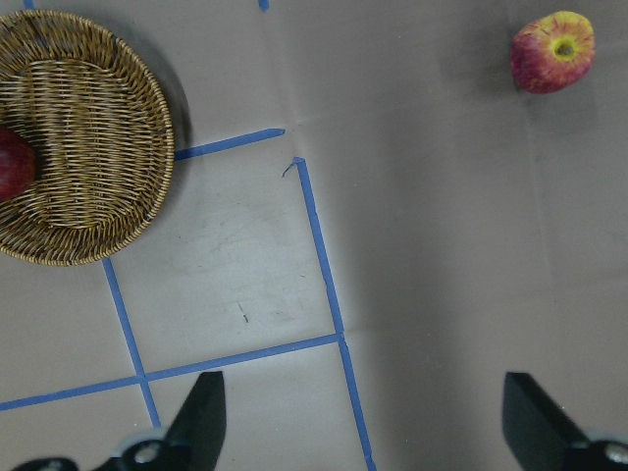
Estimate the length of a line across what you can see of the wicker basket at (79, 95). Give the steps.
Real size ≈ 23.5 cm
Edge pixels: (86, 20), (86, 262)
Size in pixels = 262 − 20 = 242 px
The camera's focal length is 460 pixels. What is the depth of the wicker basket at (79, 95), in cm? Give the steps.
Distance = focal length × real size / size in pixels = 460 × 23.5 / 242 = 44.7 cm
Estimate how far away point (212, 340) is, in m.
0.525
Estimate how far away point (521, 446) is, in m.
0.126
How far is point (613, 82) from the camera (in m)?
0.467
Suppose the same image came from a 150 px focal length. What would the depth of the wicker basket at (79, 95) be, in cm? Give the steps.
Distance = focal length × real size / size in pixels = 150 × 23.5 / 242 = 14.6 cm
